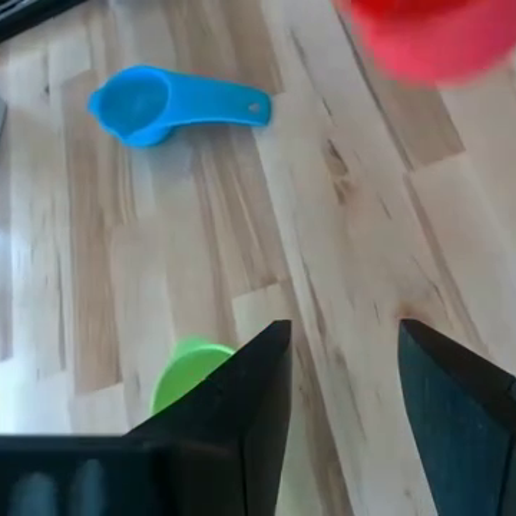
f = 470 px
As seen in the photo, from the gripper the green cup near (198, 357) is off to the left.
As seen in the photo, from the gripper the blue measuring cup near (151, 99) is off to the left.
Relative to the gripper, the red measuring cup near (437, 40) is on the right.
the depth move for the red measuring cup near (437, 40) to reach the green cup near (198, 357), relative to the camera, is farther
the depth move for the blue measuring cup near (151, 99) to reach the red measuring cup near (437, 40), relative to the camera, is closer
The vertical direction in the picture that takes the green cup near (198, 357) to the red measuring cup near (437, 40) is up.
